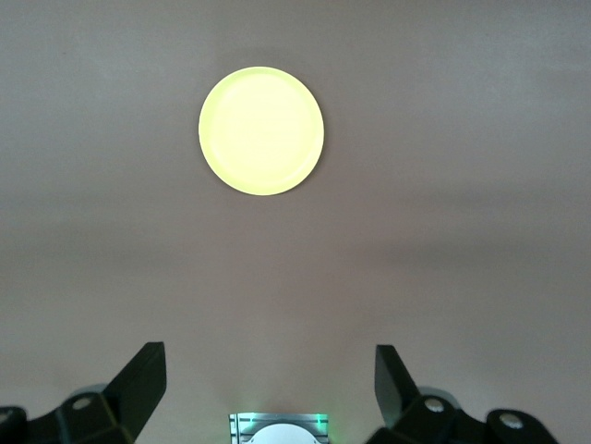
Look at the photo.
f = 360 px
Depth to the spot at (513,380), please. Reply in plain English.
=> The camera is 66.4cm from the spot at (513,380).
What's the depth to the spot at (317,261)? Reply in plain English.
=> It's about 60.2cm away.
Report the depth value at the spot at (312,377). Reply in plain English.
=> Maybe 66.9cm.
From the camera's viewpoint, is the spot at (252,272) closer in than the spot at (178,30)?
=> No
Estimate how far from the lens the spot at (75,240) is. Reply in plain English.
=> 59.6cm, roughly.
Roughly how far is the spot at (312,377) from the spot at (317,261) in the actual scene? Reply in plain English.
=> Best guess: 23.5cm.
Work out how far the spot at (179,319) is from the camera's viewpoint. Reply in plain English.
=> About 63.7cm from the camera.
